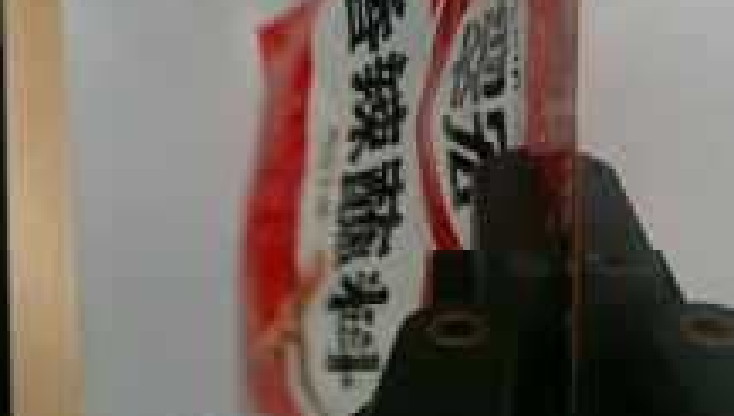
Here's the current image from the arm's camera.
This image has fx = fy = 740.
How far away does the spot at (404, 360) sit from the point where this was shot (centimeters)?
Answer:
7.0 cm or so.
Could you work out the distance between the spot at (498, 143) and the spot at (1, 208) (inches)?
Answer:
~13.2 in
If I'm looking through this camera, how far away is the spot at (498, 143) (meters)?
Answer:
Roughly 0.149 m.
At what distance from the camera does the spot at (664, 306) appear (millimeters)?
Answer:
Close to 76 mm.
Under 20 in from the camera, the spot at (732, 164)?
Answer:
Yes.
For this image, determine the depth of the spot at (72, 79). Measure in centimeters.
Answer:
Depth: 30.0 cm.
